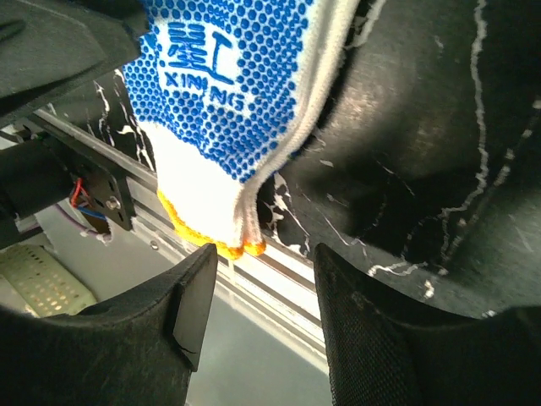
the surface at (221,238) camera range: 7 inches
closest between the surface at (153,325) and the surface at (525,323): the surface at (525,323)
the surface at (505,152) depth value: 4 inches
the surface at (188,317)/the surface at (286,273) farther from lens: the surface at (286,273)
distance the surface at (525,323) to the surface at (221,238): 6 inches
